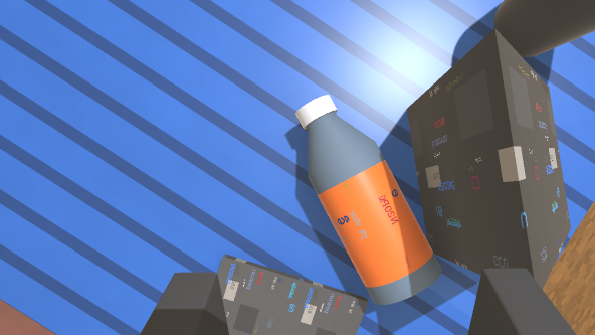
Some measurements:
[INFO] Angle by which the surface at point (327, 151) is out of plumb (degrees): 55 degrees
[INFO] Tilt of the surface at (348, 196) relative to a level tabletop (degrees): 22 degrees
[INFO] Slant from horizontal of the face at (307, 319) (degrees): 11 degrees
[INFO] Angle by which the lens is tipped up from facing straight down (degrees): 5 degrees
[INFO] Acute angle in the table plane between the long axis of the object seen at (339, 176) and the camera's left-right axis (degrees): 62 degrees
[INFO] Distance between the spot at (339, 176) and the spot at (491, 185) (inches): 4 inches
